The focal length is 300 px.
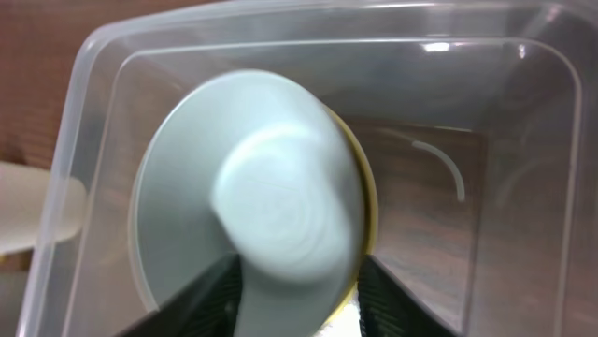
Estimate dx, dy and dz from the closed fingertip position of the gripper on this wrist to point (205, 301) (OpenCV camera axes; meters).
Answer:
(-0.021, -0.004, -0.026)

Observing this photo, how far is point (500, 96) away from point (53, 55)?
0.398m

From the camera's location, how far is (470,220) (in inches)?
6.00

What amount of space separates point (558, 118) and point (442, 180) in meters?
0.059

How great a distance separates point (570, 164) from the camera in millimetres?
140

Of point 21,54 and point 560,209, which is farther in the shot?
point 21,54

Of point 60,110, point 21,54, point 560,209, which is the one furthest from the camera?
point 21,54

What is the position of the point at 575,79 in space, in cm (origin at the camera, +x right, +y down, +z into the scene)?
(13.2, -4.2, 14.2)

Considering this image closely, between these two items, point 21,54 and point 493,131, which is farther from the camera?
point 21,54

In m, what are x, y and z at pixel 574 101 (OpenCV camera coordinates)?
(0.131, -0.031, 0.142)

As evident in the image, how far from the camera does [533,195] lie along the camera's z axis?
14.4 centimetres

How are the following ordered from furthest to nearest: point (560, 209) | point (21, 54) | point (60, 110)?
1. point (21, 54)
2. point (60, 110)
3. point (560, 209)

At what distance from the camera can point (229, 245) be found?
17.0cm

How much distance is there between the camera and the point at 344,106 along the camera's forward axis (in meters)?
0.183

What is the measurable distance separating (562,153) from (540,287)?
0.207 feet

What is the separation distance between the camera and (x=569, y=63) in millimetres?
144

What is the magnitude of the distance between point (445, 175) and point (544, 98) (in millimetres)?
58

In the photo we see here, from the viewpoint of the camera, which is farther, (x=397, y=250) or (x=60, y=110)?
(x=60, y=110)

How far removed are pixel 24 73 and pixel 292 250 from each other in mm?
373

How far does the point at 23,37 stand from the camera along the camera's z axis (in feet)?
1.111

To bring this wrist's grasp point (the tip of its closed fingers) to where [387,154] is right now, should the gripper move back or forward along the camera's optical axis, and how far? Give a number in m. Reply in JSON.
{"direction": "forward", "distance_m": 0.077}

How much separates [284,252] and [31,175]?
210mm

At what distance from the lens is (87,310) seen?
197mm

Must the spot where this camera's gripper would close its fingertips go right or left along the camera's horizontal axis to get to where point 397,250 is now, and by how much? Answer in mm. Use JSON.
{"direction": "right", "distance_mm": 55}

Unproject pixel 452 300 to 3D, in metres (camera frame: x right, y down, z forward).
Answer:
(0.079, 0.067, 0.151)

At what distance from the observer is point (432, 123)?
16.4 cm

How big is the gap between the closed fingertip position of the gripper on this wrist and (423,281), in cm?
9.5
